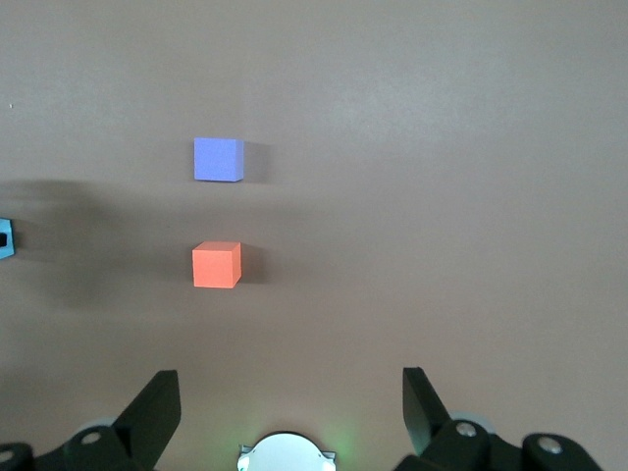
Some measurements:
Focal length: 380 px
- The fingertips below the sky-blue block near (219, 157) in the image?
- Yes.
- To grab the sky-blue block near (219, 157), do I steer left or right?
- Left.
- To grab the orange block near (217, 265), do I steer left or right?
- Left.
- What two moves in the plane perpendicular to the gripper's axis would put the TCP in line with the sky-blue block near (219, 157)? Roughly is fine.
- 13cm to the left; 13cm up.
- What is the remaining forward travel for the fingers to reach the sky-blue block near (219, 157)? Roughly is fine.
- 40cm.
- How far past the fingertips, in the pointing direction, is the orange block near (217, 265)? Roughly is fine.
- 42cm.
